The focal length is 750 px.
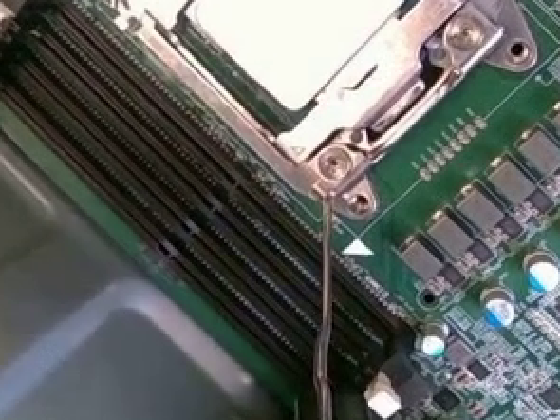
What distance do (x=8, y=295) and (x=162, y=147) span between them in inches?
2.21

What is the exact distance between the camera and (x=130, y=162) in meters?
0.210

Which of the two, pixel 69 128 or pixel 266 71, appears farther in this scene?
pixel 69 128

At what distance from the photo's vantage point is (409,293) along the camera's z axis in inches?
8.10

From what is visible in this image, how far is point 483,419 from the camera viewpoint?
0.212 metres

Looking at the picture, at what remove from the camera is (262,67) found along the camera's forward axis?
0.189 metres

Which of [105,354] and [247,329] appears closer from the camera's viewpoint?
[105,354]

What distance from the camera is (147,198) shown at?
0.215 meters

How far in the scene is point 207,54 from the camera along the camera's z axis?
0.197m

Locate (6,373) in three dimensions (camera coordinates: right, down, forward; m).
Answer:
(-0.062, 0.037, 0.169)

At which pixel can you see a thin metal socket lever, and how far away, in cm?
(323, 295), 19.6 cm

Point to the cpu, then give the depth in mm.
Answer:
(293, 0), 182 mm

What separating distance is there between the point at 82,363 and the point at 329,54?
0.100m

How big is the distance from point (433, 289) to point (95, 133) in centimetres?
10.3

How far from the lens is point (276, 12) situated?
184mm

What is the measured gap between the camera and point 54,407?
17.5 centimetres

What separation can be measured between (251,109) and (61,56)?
55mm

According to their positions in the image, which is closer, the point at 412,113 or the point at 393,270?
the point at 412,113

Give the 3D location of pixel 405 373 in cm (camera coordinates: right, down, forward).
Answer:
(3.2, 4.1, 19.1)
